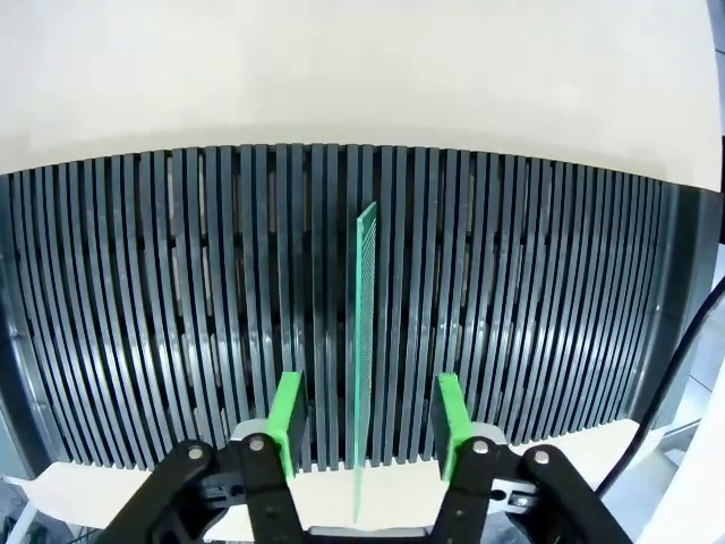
Input: What is the depth value of the spot at pixel (53, 425)? Roughly is fine. Use a full sentence.
Output: The image puts the spot at pixel (53, 425) at a depth of 183 mm.
Input: How far does the camera sit from the spot at pixel (484, 458)? Roughly is fine. Use a full sentence.
Output: The range from the camera to the spot at pixel (484, 458) is 96 mm.
Input: distance from camera to the spot at pixel (493, 113)? Roughly is fine. Use a full sentence.
Output: Looking through the camera, the spot at pixel (493, 113) is about 201 mm away.
Input: So how far away from us is the black ribbed rack near (171, 282) in this picture? Roughly is fine. Use a full sentence.
Output: The camera's distance to the black ribbed rack near (171, 282) comes out to 178 mm.
Input: Estimate depth: the spot at pixel (313, 278). Roughly is fine. Use a full sentence.
Output: The range from the camera to the spot at pixel (313, 278) is 189 mm.
Input: From this vantage point, how far off is the spot at pixel (585, 99)? Roughly is fine. Use a full sentence.
Output: The camera's distance to the spot at pixel (585, 99) comes out to 207 mm.
